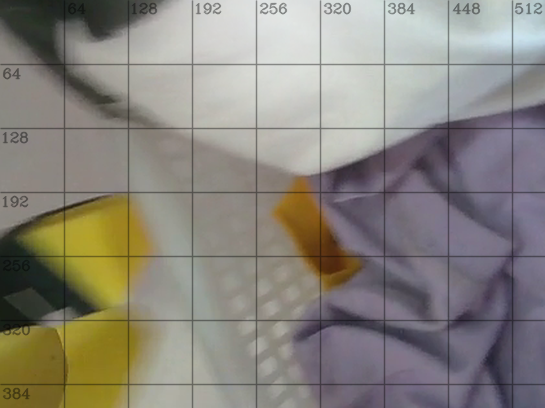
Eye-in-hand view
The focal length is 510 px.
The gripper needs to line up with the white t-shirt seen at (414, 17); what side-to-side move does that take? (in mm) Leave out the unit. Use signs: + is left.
-24

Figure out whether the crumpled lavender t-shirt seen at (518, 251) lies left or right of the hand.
right

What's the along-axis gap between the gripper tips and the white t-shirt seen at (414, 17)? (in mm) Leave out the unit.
60

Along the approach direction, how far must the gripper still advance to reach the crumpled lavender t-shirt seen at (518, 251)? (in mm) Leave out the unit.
76

